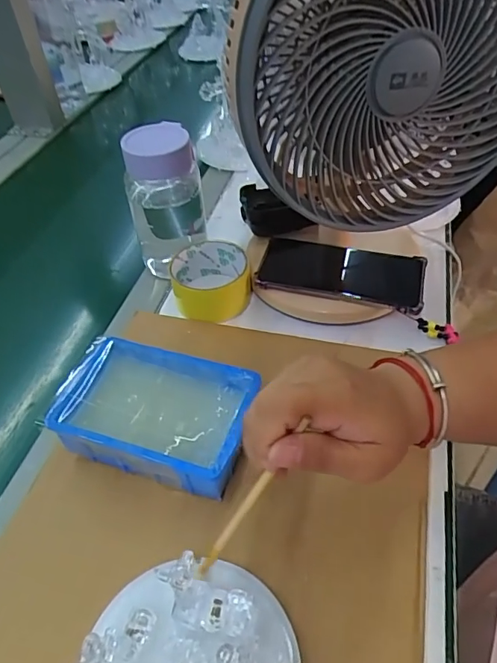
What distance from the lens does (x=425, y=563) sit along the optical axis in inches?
13.37

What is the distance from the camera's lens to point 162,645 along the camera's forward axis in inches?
11.70

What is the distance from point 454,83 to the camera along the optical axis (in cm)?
34.5

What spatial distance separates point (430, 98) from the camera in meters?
0.345

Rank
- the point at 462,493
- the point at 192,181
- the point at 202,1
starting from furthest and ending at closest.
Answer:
the point at 202,1 → the point at 192,181 → the point at 462,493

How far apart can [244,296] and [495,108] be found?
281mm

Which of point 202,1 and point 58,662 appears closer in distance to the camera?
point 58,662

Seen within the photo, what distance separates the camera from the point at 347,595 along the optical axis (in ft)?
1.080

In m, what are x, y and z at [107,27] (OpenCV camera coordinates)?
(-0.341, -0.737, 1.202)

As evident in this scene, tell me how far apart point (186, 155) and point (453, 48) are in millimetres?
256

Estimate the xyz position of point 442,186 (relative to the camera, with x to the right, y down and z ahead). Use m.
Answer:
(0.154, -0.115, 0.394)

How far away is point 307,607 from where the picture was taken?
0.324 metres

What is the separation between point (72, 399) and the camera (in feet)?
1.259

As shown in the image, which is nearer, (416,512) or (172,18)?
(416,512)

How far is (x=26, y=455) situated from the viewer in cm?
40.6

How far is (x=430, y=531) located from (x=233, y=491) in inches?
5.71

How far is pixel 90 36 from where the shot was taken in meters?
0.981

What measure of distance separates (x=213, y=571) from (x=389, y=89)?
13.44 inches

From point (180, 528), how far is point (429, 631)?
0.594ft

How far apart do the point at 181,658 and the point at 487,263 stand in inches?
34.01

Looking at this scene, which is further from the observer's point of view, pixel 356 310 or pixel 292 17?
pixel 356 310

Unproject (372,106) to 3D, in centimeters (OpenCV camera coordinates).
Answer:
(8.5, -15.4, 33.9)

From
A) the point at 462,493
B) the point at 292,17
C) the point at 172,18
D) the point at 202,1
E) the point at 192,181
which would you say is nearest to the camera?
the point at 292,17
